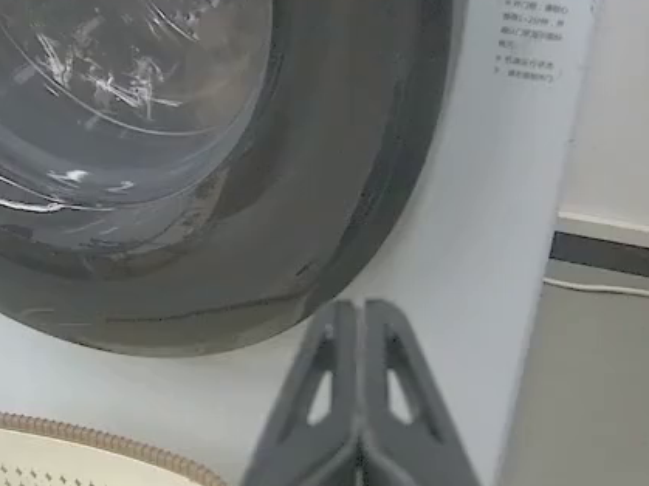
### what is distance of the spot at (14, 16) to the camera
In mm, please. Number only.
520

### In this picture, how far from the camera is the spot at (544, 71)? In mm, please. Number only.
368

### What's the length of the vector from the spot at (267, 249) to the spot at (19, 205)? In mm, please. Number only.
195

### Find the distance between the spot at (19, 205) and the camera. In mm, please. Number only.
516

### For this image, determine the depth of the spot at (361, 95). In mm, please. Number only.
362

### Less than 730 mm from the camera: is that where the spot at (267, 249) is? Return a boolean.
True

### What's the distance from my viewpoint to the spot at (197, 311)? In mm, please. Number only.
473

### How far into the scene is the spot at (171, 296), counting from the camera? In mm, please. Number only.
474

